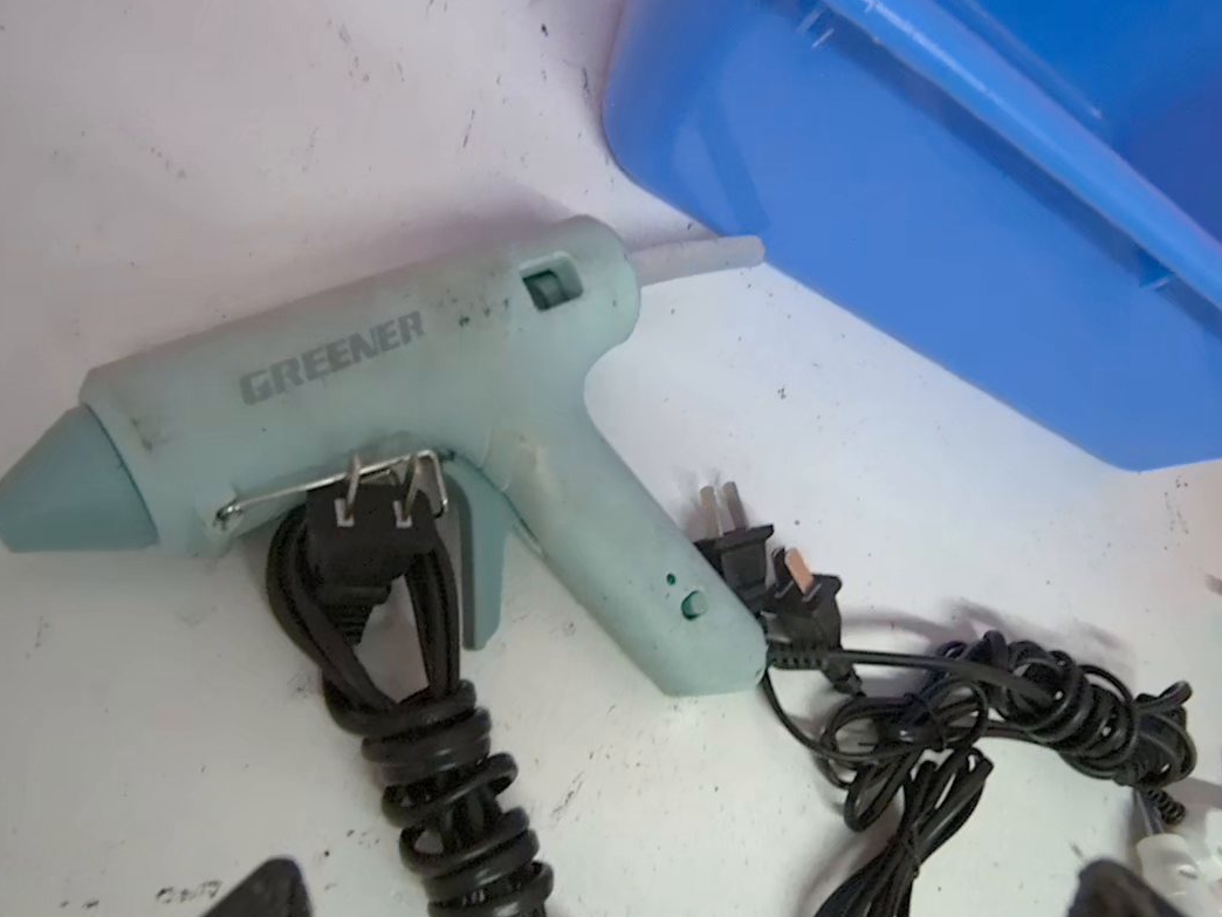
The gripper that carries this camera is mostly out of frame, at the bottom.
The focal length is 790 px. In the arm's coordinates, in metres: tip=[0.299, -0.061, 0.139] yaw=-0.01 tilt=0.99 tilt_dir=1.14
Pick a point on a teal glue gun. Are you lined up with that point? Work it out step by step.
Teal glue gun: at (426, 368)
Spot straight below the gripper: (432, 861)
Error right in the image ≈ -0.021 m
Error up in the image ≈ 0.104 m
Image right, in the arm's axes = (cos(yaw), sin(yaw)) = (cos(-0.01), sin(-0.01)) = (1.000, -0.010)
Image up, in the arm's axes = (-sin(yaw), cos(yaw)) = (0.010, 1.000)
Move = error right * image right + error up * image up = -0.021 * (1.000, -0.010) + 0.104 * (0.010, 1.000) = (-0.020, 0.104) m
New position = tip + move = (0.299, -0.061) + (-0.020, 0.104) = (0.279, 0.043) m
Length of the move = sqrt((-0.020)^2 + 0.104^2) = 0.106 m
Lined up (within 0.02 m)? 0.106 >= 0.02, so no
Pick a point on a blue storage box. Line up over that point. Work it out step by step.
Blue storage box: at (980, 66)
Spot straight below the gripper: (432, 861)
Error right in the image ≈ 0.086 m
Error up in the image ≈ 0.174 m
Image right, in the arm's axes = (cos(yaw), sin(yaw)) = (cos(-0.01), sin(-0.01)) = (1.000, -0.010)
Image up, in the arm's axes = (-sin(yaw), cos(yaw)) = (0.010, 1.000)
Move = error right * image right + error up * image up = 0.086 * (1.000, -0.010) + 0.174 * (0.010, 1.000) = (0.088, 0.173) m
New position = tip + move = (0.299, -0.061) + (0.088, 0.173) = (0.387, 0.112) m
Length of the move = sqrt(0.088^2 + 0.173^2) = 0.194 m
Lined up before moving (within 0.02 m)? 0.194 >= 0.02, so no
